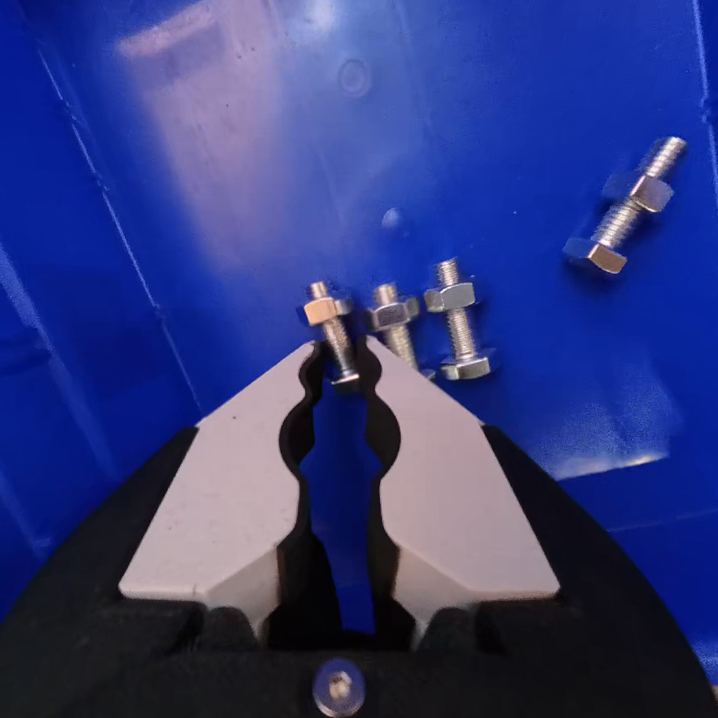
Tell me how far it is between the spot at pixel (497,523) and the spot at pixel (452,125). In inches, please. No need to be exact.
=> ~5 inches
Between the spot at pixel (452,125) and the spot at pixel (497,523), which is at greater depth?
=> the spot at pixel (452,125)
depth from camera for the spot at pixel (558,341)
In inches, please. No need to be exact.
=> ~6 inches
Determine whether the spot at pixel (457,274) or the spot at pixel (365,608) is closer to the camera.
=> the spot at pixel (457,274)
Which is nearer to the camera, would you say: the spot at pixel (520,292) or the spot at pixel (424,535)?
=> the spot at pixel (424,535)
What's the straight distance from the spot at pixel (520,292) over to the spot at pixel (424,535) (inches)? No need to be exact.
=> ~4 inches
